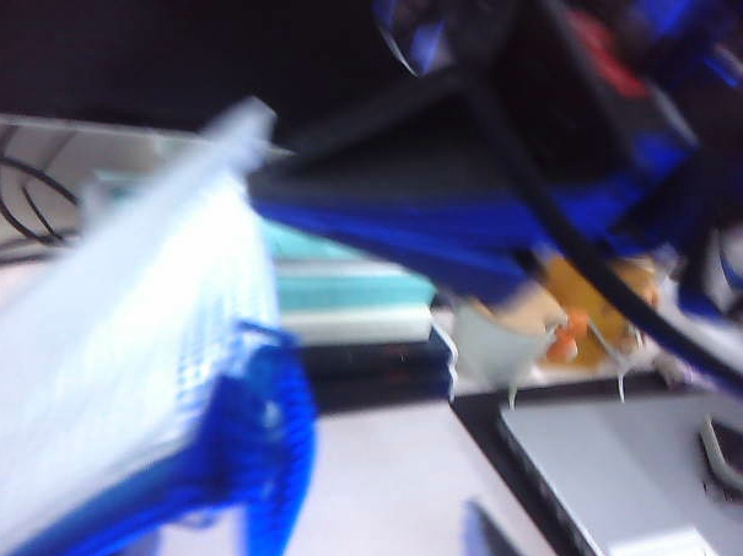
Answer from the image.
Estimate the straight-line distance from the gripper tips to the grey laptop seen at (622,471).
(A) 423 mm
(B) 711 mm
A
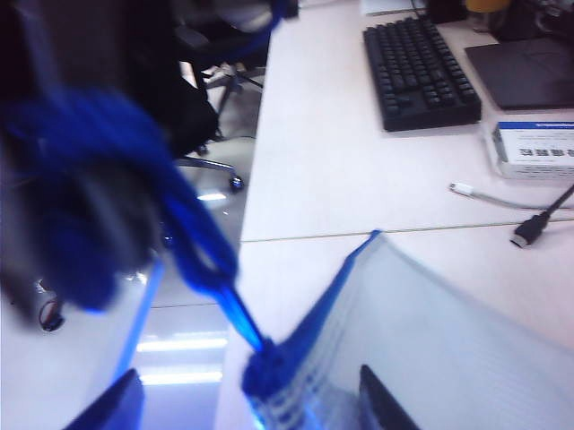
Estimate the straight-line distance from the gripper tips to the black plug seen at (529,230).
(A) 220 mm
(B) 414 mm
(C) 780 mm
B
